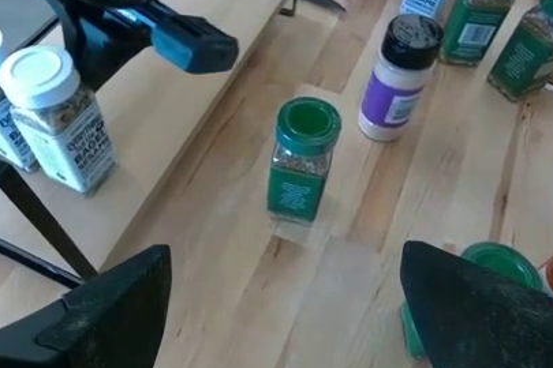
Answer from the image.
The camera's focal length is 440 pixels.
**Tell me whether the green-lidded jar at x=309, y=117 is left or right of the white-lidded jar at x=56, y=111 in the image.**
right

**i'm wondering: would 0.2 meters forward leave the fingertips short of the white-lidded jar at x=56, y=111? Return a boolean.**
false

